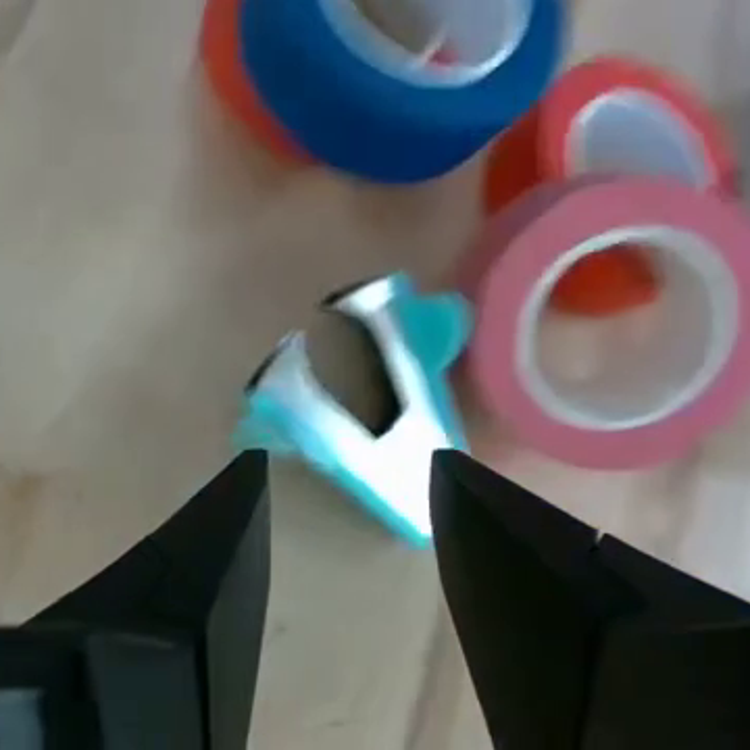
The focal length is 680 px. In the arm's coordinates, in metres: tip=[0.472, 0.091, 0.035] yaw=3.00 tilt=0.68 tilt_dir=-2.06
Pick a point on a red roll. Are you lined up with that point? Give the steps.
Red roll: pixel (617, 134)
Going straight down, the gripper lands at: (300, 507)
Offset right in the image ≈ 0.074 m
Offset up in the image ≈ 0.091 m
Image right, in the arm's axes = (cos(yaw), sin(yaw)) = (cos(3.00), sin(3.00)) = (-0.990, 0.141)
Image up, in the arm's axes = (-sin(yaw), cos(yaw)) = (-0.141, -0.990)
Move = offset right * image right + offset up * image up = 0.074 * (-0.990, 0.141) + 0.091 * (-0.141, -0.990) = (-0.086, -0.080) m
Target = tip + move = (0.472, 0.091) + (-0.086, -0.080) = (0.386, 0.011) m
Length of the move = sqrt((-0.086)^2 + (-0.080)^2) = 0.117 m
Lined up (within 0.02 m)? 0.117 >= 0.02, so no
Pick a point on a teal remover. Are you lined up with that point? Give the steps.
Teal remover: pixel (405, 448)
Going straight down, the gripper lands at: (300, 507)
Offset right in the image ≈ 0.017 m
Offset up in the image ≈ 0.010 m
Image right, in the arm's axes = (cos(yaw), sin(yaw)) = (cos(3.00), sin(3.00)) = (-0.990, 0.141)
Image up, in the arm's axes = (-sin(yaw), cos(yaw)) = (-0.141, -0.990)
Move = offset right * image right + offset up * image up = 0.017 * (-0.990, 0.141) + 0.010 * (-0.141, -0.990) = (-0.018, -0.008) m
Target = tip + move = (0.472, 0.091) + (-0.018, -0.008) = (0.454, 0.083) m
Length of the move = sqrt((-0.018)^2 + (-0.008)^2) = 0.01970 m
Lined up (within 0.02 m)? 0.01970 < 0.02, so yes
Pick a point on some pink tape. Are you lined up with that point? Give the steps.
Pink tape: pixel (615, 313)
Going straight down, the gripper lands at: (300, 507)
Offset right in the image ≈ 0.086 m
Offset up in the image ≈ 0.053 m
Image right, in the arm's axes = (cos(yaw), sin(yaw)) = (cos(3.00), sin(3.00)) = (-0.990, 0.141)
Image up, in the arm's axes = (-sin(yaw), cos(yaw)) = (-0.141, -0.990)
Move = offset right * image right + offset up * image up = 0.086 * (-0.990, 0.141) + 0.053 * (-0.141, -0.990) = (-0.093, -0.040) m
Target = tip + move = (0.472, 0.091) + (-0.093, -0.040) = (0.379, 0.051) m
Length of the move = sqrt((-0.093)^2 + (-0.040)^2) = 0.101 m
Lined up (within 0.02 m)? 0.101 >= 0.02, so no
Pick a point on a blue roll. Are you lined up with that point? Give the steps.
Blue roll: pixel (388, 73)
Going straight down, the gripper lands at: (300, 507)
Offset right in the image ≈ 0.002 m
Offset up in the image ≈ 0.072 m
Image right, in the arm's axes = (cos(yaw), sin(yaw)) = (cos(3.00), sin(3.00)) = (-0.990, 0.141)
Image up, in the arm's axes = (-sin(yaw), cos(yaw)) = (-0.141, -0.990)
Move = offset right * image right + offset up * image up = 0.002 * (-0.990, 0.141) + 0.072 * (-0.141, -0.990) = (-0.012, -0.071) m
Target = tip + move = (0.472, 0.091) + (-0.012, -0.071) = (0.460, 0.020) m
Length of the move = sqrt((-0.012)^2 + (-0.071)^2) = 0.072 m
Lined up (within 0.02 m)? 0.072 >= 0.02, so no
